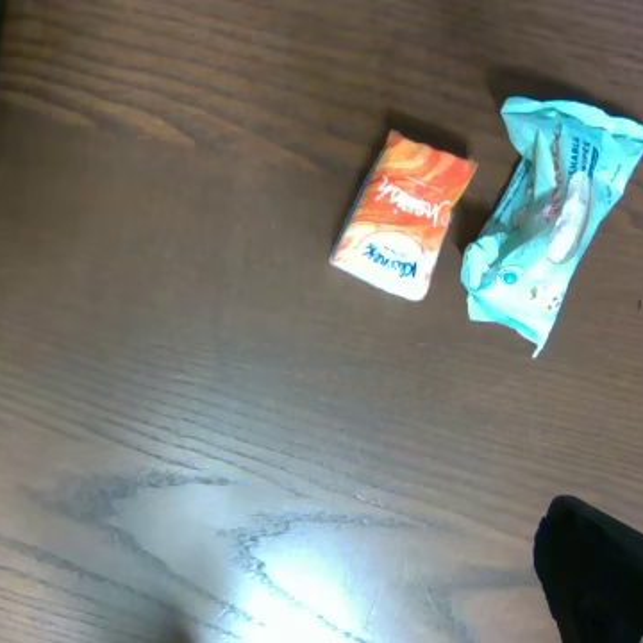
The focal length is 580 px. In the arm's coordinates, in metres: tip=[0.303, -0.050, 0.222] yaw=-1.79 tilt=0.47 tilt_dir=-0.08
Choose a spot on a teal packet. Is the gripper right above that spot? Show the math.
Teal packet: at (583, 145)
Spot straight below the gripper: (283, 385)
Offset right in the image ~ 0.139 m
Offset up in the image ~ 0.119 m
Image right, in the arm's axes = (cos(yaw), sin(yaw)) = (cos(-1.79), sin(-1.79)) = (-0.217, -0.976)
Image up, in the arm's axes = (-sin(yaw), cos(yaw)) = (0.976, -0.217)
Move = offset right * image right + offset up * image up = 0.139 * (-0.217, -0.976) + 0.119 * (0.976, -0.217) = (0.086, -0.161) m
Target = tip + move = (0.303, -0.050) + (0.086, -0.161) = (0.389, -0.211) m
Length of the move = sqrt(0.086**2 + (-0.161)**2) = 0.183 m
Lined up (within 0.02 m)? 0.183 >= 0.02, so no
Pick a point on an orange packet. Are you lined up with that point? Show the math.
Orange packet: at (388, 247)
Spot straight below the gripper: (283, 385)
Offset right in the image ~ 0.051 m
Offset up in the image ~ 0.073 m
Image right, in the arm's axes = (cos(yaw), sin(yaw)) = (cos(-1.79), sin(-1.79)) = (-0.217, -0.976)
Image up, in the arm's axes = (-sin(yaw), cos(yaw)) = (0.976, -0.217)
Move = offset right * image right + offset up * image up = 0.051 * (-0.217, -0.976) + 0.073 * (0.976, -0.217) = (0.060, -0.066) m
Target = tip + move = (0.303, -0.050) + (0.060, -0.066) = (0.363, -0.116) m
Length of the move = sqrt(0.060**2 + (-0.066)**2) = 0.089 m
Lined up (within 0.02 m)? 0.089 >= 0.02, so no
